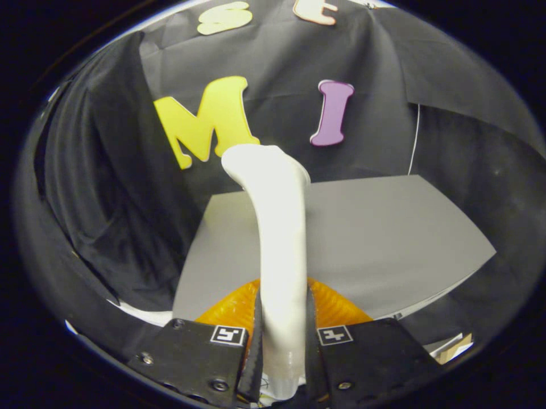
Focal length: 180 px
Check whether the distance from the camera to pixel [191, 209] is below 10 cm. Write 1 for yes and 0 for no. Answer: 0
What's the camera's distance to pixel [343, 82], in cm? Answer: 46 cm
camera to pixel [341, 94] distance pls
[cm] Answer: 50 cm
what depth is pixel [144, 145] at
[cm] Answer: 18 cm
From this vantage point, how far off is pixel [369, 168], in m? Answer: 0.69 m
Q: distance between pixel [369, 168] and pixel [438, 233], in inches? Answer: 23 in
